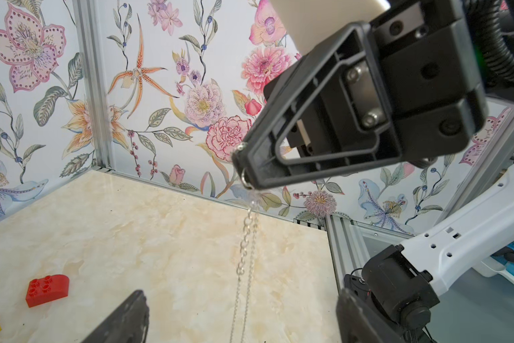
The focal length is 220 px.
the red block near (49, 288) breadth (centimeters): 3.5
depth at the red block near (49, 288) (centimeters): 34.6
